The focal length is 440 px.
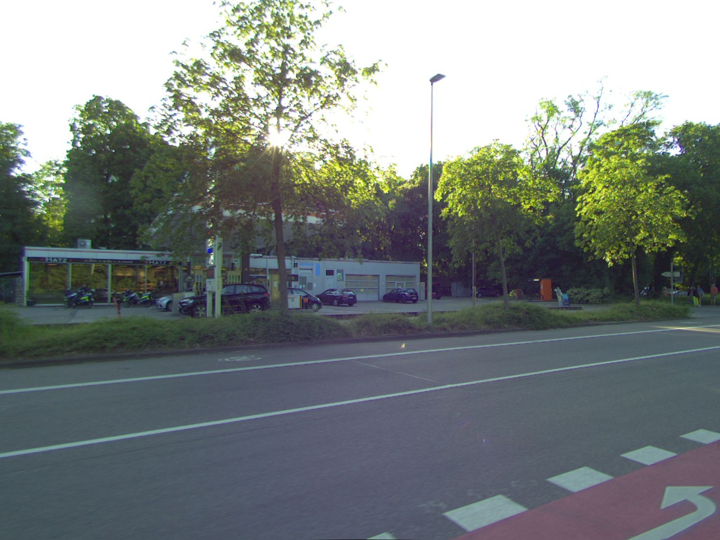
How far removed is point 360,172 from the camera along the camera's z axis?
11.9 metres

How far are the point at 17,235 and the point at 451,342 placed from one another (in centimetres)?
4930

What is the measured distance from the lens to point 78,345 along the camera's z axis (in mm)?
10110

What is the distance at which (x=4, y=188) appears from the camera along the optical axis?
141 ft

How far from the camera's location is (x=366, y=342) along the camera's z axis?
1171 cm

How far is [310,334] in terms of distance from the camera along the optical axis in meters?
12.5

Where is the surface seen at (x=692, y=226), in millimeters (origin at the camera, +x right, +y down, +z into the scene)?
(27933, -3550, 36784)

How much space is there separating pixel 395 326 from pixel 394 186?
55391 mm

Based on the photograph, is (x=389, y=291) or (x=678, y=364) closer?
(x=678, y=364)

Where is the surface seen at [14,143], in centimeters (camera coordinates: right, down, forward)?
(-3430, -1210, 4469)

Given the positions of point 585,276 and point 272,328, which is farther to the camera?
point 585,276

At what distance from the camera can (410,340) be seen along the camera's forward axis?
1224 cm

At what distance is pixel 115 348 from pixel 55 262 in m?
28.1

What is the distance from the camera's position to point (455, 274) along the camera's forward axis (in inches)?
2554

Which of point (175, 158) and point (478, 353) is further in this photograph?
point (175, 158)

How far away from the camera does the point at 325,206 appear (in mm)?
15267

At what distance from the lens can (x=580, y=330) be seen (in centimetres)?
1405

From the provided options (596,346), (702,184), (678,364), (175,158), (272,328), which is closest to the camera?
(678,364)

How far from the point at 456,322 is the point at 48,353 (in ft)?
38.9

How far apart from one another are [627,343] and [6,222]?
5018cm

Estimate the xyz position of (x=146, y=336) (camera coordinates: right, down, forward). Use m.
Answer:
(-5.16, 1.55, 10.79)

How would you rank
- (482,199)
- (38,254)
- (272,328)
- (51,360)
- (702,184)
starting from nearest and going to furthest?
(51,360) < (272,328) < (482,199) < (38,254) < (702,184)

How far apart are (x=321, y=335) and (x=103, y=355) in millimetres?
5340
